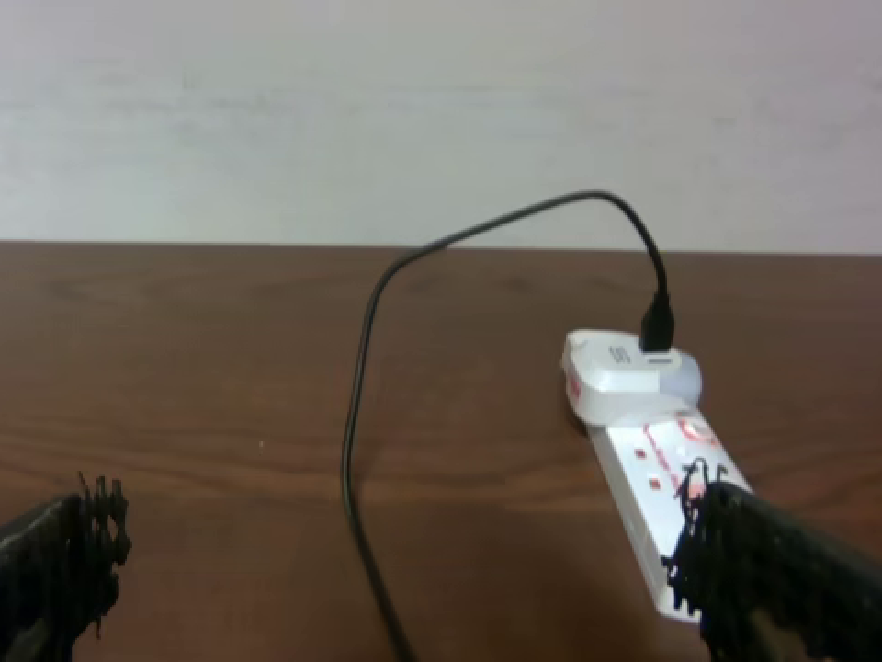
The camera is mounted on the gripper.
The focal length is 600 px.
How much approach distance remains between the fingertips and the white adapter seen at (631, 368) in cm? 21.8 centimeters.
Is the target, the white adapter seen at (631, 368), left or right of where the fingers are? Right.
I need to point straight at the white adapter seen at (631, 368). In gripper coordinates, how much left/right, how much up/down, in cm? 13.5 centimeters right / 8.5 centimeters down.
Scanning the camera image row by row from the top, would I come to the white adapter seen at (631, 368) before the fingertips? Yes.
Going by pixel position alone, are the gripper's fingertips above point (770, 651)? Yes.
